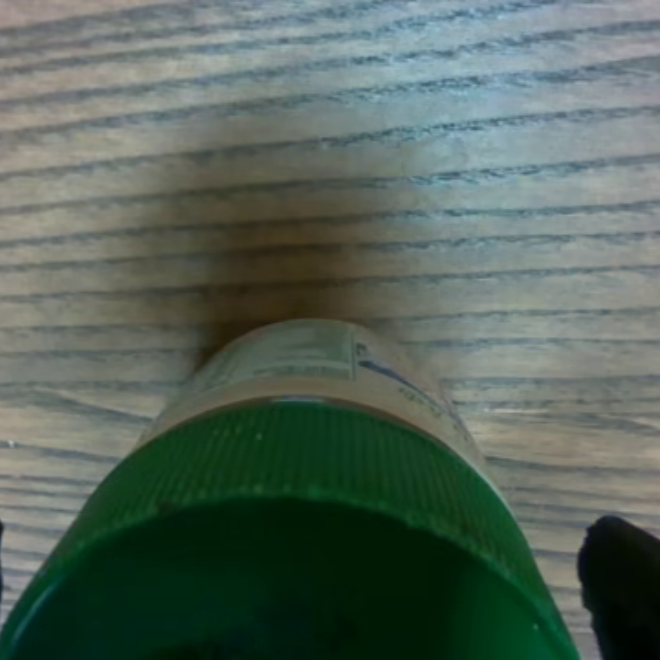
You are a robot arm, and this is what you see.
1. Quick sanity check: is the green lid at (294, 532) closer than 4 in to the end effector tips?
yes
